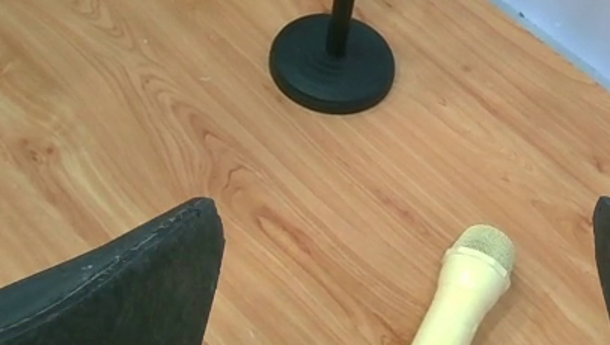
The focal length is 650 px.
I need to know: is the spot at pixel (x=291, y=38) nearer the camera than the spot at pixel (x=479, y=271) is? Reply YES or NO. NO
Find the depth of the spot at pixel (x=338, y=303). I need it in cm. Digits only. 44.9
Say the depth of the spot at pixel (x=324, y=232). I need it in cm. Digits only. 47.9
